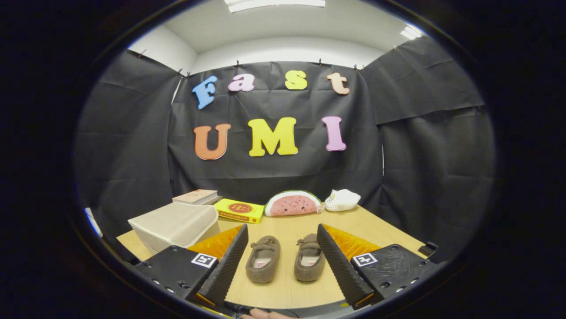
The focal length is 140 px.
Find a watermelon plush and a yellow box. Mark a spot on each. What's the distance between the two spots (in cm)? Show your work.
Watermelon plush: pixel (289, 203), depth ≈ 69.7 cm
Yellow box: pixel (239, 211), depth ≈ 65.2 cm
Gap in the image plane ≈ 26.0 cm
Depth gap = 69.7 - 65.2 = 4.5 cm
Straight-line distance = sqrt(gap in the image plane^2 + depth gap^2) = sqrt(26.0^2 + 4.5^2) = 26.4 cm
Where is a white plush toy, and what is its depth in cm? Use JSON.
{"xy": [342, 200], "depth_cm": 68.5}
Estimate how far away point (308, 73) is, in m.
1.101
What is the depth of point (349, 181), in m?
1.053
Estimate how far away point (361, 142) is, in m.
1.062
